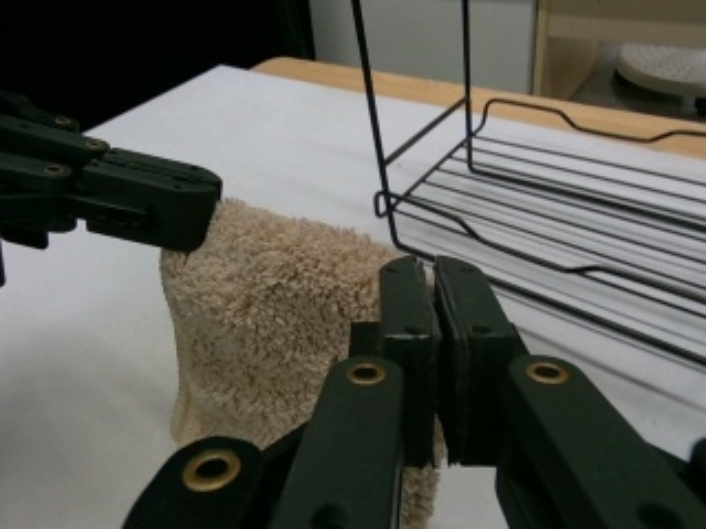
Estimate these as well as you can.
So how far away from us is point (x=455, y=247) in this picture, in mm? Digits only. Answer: 320
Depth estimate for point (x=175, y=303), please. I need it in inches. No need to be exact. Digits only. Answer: 7
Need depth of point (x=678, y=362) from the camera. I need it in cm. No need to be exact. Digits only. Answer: 23
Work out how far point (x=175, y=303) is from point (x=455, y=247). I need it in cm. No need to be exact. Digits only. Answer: 20
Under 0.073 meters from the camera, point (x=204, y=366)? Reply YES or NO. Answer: NO
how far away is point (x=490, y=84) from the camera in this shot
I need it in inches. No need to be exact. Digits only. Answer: 59
